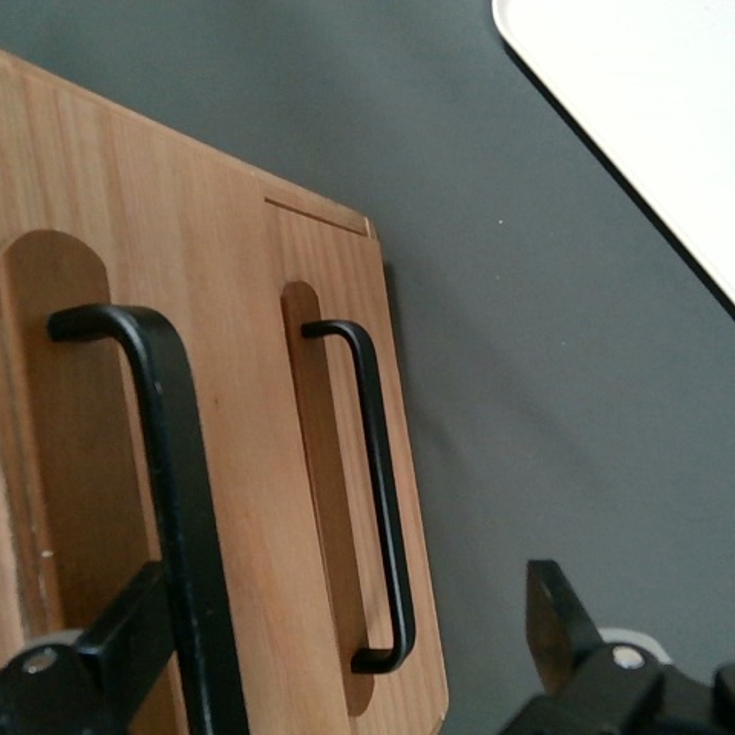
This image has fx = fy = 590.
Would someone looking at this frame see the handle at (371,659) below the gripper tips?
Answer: yes
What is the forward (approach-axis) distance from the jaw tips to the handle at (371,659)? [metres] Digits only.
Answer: 0.108
